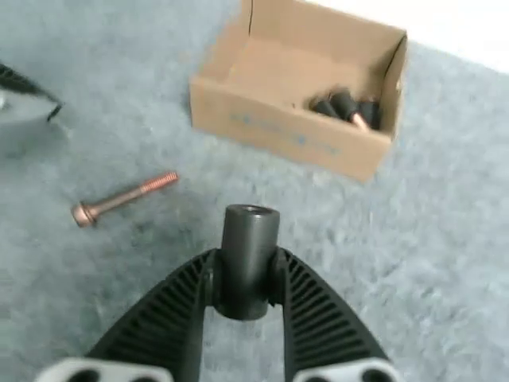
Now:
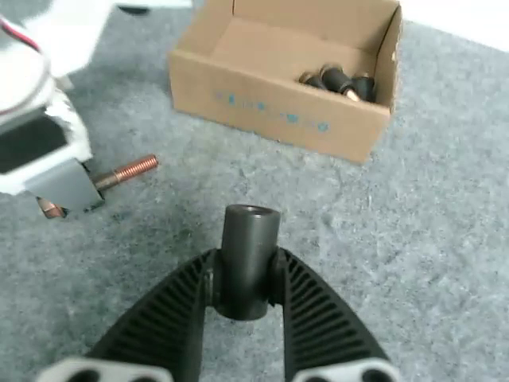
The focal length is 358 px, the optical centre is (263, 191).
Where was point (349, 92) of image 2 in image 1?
[355, 116]
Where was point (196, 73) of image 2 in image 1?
[215, 97]
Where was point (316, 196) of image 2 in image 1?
[322, 211]
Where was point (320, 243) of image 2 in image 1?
[323, 256]
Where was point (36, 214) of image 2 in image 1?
[69, 223]
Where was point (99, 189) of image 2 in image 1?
[125, 201]
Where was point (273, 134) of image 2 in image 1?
[284, 152]
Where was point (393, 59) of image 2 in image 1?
[397, 88]
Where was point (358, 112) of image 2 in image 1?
[362, 140]
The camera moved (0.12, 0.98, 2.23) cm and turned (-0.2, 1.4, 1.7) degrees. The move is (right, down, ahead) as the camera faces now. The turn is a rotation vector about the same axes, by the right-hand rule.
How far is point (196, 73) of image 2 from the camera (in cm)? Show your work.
Same point in image 1: (215, 97)
Lens distortion: small
With the camera's turn undone = (215, 97) rotated by (0.2, -1.4, -1.7) degrees = (203, 97)
Parallax in y = 97 - 73 = 24 px
Pixels from centre = 97 - 191 = -94 px
Depth = (focal length × move down - pixels from centre × move ahead) / parallax = (358 × 0.98 - (-94) × 2.23) / 24 = (350.84 - (-209.62)) / 24 = 560.46 / 24 = 23.4 cm
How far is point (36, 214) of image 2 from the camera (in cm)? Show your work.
Same point in image 1: (69, 223)
Lens distortion: small
With the camera's turn undone = (69, 223) rotated by (0.2, -1.4, -1.7) degrees = (59, 228)
Parallax in x = 59 - 36 = 23 px
Pixels from centre = 59 - 263 = -204 px
Depth = (focal length × move right - pixels from centre × move ahead) / parallax = (358 × 0.12 - (-204) × 2.23) / 23 = (42.96 - (-454.92)) / 23 = 497.88 / 23 = 21.6 cm
